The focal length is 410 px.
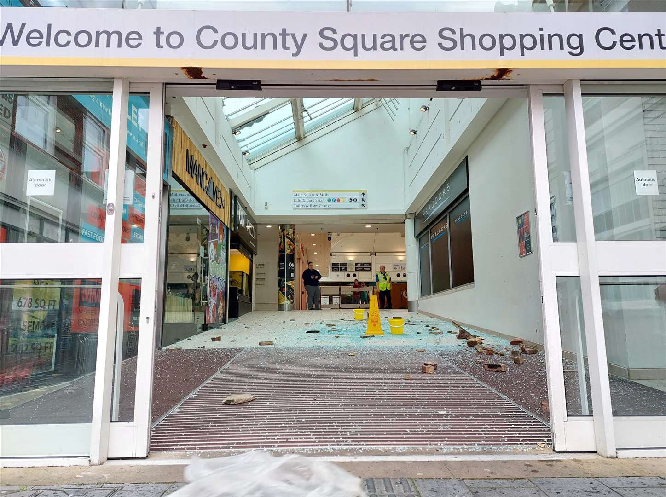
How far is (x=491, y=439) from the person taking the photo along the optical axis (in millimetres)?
2344

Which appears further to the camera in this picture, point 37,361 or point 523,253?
point 523,253

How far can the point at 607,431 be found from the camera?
2.15m

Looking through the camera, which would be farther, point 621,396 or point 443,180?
point 443,180

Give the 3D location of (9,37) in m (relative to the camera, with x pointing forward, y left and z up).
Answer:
(2.16, 1.71, 1.12)

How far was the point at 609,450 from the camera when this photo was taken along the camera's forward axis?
2.13 meters

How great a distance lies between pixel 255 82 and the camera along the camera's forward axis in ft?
7.91

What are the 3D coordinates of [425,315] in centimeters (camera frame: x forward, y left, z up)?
(1155, -263, -190)

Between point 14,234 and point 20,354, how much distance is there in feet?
2.27

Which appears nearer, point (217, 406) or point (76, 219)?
point (76, 219)

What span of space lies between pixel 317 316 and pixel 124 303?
31.3 feet

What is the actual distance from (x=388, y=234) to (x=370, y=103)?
8670 mm

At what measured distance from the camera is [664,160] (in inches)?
100

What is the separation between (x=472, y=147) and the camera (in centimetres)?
749

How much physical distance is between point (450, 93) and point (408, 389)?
7.44 feet

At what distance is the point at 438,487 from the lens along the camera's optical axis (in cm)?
178

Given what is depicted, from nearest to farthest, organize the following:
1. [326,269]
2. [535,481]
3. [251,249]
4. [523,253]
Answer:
[535,481] < [523,253] < [251,249] < [326,269]

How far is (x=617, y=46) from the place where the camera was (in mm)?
2246

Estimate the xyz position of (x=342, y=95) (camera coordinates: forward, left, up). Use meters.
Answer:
(2.64, -0.06, 0.99)

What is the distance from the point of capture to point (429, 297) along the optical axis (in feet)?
37.5

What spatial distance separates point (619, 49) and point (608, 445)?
214 cm

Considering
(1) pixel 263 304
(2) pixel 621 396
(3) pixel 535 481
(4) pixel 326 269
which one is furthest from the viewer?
(4) pixel 326 269

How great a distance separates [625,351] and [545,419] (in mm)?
689
